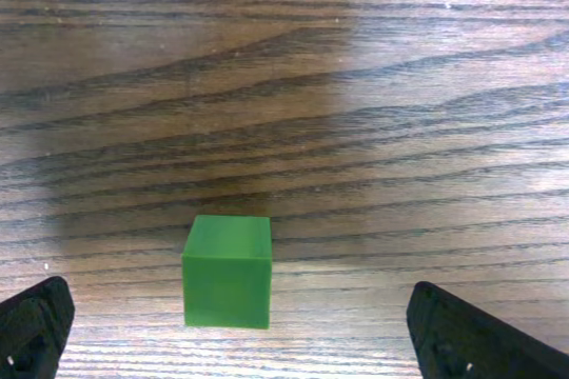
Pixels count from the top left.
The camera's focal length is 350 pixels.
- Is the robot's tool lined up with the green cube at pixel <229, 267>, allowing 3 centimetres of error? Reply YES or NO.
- YES.
